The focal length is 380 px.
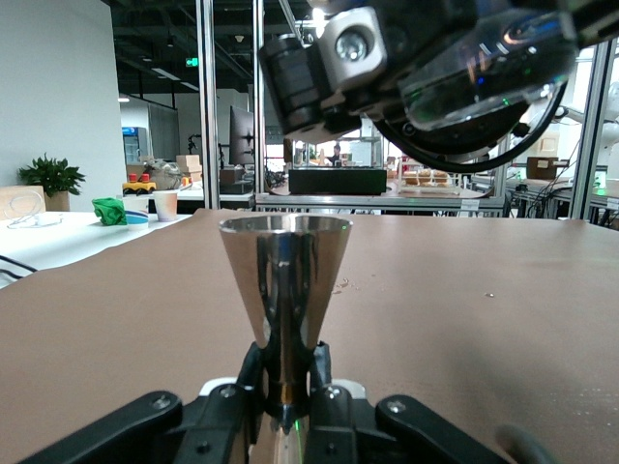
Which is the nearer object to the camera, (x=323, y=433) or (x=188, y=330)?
(x=323, y=433)

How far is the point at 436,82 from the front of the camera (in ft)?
0.516

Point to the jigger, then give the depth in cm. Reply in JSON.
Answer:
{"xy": [283, 275], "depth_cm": 11.4}

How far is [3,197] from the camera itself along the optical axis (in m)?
1.108

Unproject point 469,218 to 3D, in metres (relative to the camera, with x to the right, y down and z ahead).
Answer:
(0.482, -0.053, 1.147)

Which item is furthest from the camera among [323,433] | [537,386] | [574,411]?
[537,386]

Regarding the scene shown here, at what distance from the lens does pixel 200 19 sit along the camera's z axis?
111.7cm

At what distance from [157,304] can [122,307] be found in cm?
4.0

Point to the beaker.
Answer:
[478,62]

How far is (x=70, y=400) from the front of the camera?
0.285 metres

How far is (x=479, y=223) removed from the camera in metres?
1.073

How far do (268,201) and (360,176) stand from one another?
0.466 metres

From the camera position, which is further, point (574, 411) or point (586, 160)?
point (586, 160)

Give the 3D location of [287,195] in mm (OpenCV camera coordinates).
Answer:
(-118, -192, 1782)

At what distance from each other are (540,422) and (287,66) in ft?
0.951

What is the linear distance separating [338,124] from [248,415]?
0.145m

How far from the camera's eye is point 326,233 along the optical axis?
0.115 metres

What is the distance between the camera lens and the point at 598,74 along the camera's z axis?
1.056 metres

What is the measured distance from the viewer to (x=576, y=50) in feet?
0.486
